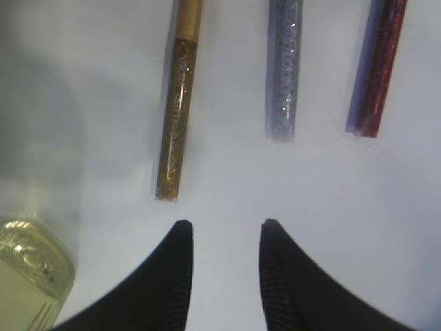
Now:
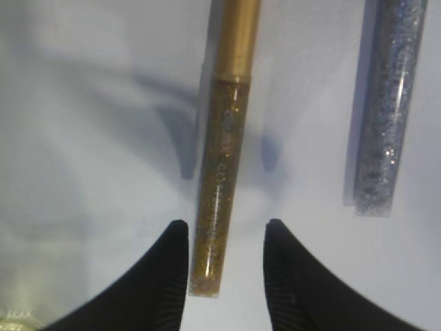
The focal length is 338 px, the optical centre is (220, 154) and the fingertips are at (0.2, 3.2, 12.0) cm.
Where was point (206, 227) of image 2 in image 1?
[168, 142]
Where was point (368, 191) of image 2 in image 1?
[277, 122]
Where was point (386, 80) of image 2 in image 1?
[281, 44]
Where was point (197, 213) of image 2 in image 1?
[162, 131]
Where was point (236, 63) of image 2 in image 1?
[188, 28]
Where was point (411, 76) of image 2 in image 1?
[296, 42]
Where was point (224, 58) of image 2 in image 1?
[181, 25]
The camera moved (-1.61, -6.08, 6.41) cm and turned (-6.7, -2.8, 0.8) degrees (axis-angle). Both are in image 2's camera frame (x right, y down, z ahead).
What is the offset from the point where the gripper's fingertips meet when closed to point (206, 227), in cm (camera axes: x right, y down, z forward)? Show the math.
Match in image 1: (168, 142)
Lens distortion: small
Corrected for the turn = (168, 142) rotated by (6.7, 2.8, -0.8) degrees = (184, 103)
Parallax in y = 103 - 227 = -124 px
Pixels from centre = 103 - 154 = -51 px
Depth = (focal length · move down - pixels from centre · move ahead) / parallax = (338 · (-6.08) - (-51) · 6.41) / (-124) = (-2055.04 - (-326.91)) / (-124) = -1728.13 / (-124) = 13.9 cm
Right of the camera = (x - centre x) · depth / focal length = (206 - 220) · 13.9 / 338 = -0.6 cm
Down from the camera = (y - centre y) · depth / focal length = (227 - 154) · 13.9 / 338 = 3.0 cm
Offset = (right, down, depth) - fingertips = (-0.6, 3.0, 13.9) - (0.2, 3.2, 12.0) = (-0.8, -0.2, 1.9) cm
If I closed now, would that point be between the fingertips? no
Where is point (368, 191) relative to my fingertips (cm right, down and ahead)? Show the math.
Match in image 1: (277, 122)
Lens distortion: small
Corrected for the turn = (277, 122) rotated by (6.7, 2.8, -0.8) degrees = (295, 80)
Parallax in y = 80 - 191 = -111 px
Pixels from centre = 80 - 154 = -74 px
Depth = (focal length · move down - pixels from centre · move ahead) / parallax = (338 · (-6.08) - (-74) · 6.41) / (-111) = (-2055.04 - (-474.34)) / (-111) = -1580.7 / (-111) = 14.2 cm
Right of the camera = (x - centre x) · depth / focal length = (368 - 220) · 14.2 / 338 = 6.2 cm
Down from the camera = (y - centre y) · depth / focal length = (191 - 154) · 14.2 / 338 = 1.6 cm
Offset = (right, down, depth) - fingertips = (6.2, 1.6, 14.2) - (0.2, 3.2, 12.0) = (6.0, -1.6, 2.2) cm
If I closed now, would that point be between the fingertips? no
